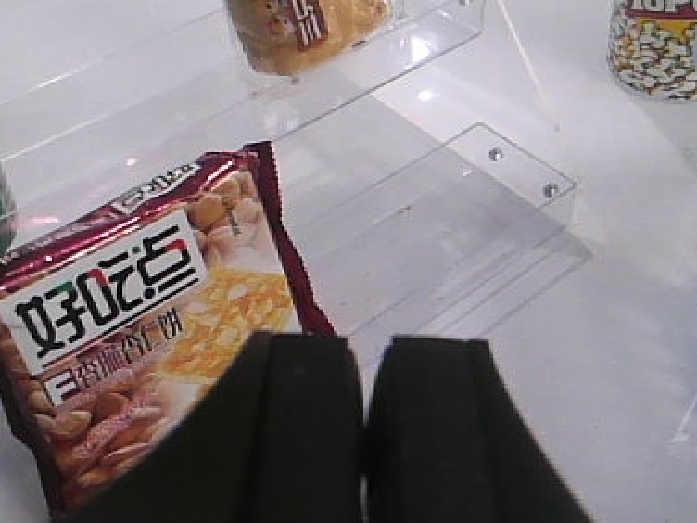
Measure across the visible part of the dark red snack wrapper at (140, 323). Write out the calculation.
Physical size: about 13.5 cm
Endpoints: (2, 402), (289, 239)
Size in pixels = sqrt((289 - 2)^2 + (402 - 239)^2) = 330 px
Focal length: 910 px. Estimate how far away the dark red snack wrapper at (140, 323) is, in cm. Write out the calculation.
Distance from the camera = focal length * physical size / size in pixels = 910 * 13.5 / 330 = 37.2 cm
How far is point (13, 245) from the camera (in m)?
0.364
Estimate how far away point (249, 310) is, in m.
0.406
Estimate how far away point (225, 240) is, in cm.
38.8
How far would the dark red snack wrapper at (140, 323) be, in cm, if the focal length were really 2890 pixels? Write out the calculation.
Distance from the camera = focal length * physical size / size in pixels = 2890 * 13.5 / 330 = 118.2 cm
